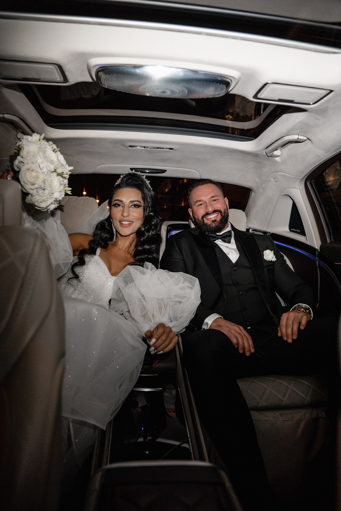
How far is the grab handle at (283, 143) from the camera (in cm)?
143.0
